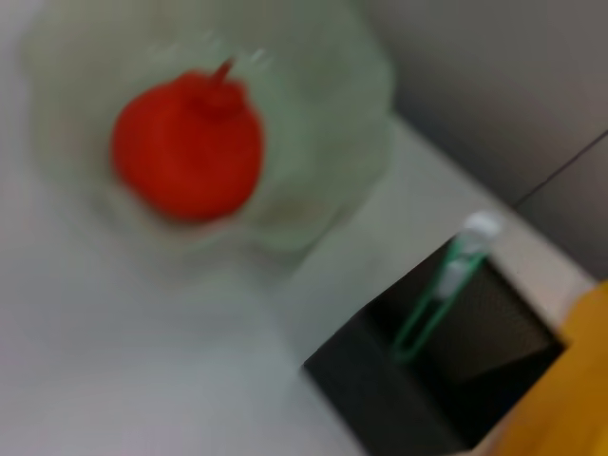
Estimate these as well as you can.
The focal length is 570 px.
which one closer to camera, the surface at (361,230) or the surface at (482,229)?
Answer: The surface at (482,229)
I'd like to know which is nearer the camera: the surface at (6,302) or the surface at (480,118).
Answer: The surface at (6,302)
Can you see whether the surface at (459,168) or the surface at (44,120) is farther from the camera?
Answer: The surface at (459,168)
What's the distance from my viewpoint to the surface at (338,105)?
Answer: 38.3 cm
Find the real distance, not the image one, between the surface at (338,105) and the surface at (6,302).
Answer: 23.1 cm
